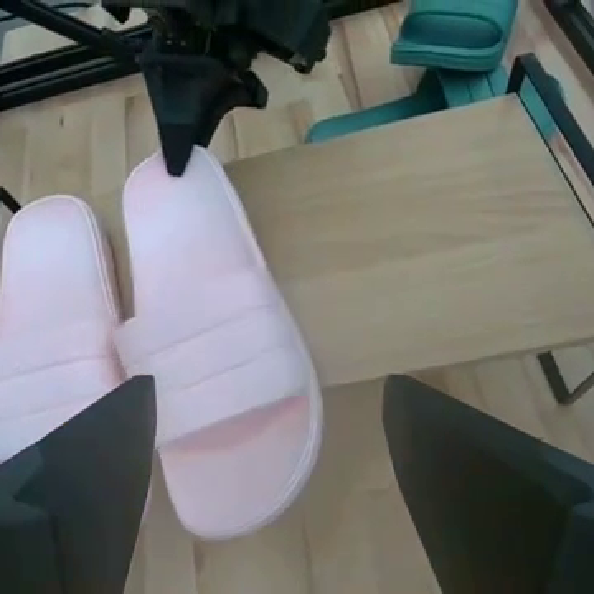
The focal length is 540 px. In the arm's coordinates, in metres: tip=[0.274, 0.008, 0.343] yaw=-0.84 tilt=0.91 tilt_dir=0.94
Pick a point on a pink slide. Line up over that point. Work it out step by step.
Pink slide: pixel (210, 337)
Going straight down, the gripper lands at: (356, 549)
Error right in the picture ≈ -0.060 m
Error up in the picture ≈ 0.092 m
Picture right, in the arm's axes = (cos(yaw), sin(yaw)) = (cos(-0.84), sin(-0.84)) = (0.667, -0.745)
Picture up, in the arm's axes = (-sin(yaw), cos(yaw)) = (0.745, 0.667)
Move = error right × picture right + error up × picture up = -0.060 × (0.667, -0.745) + 0.092 × (0.745, 0.667) = (0.029, 0.106) m
Goal = tip + move = (0.274, 0.008) + (0.029, 0.106) = (0.303, 0.114) m
Length of the move = √(0.029² + 0.106²) = 0.110 m
Lined up before moving (within 0.02 m)? 0.110 ≥ 0.02, so no
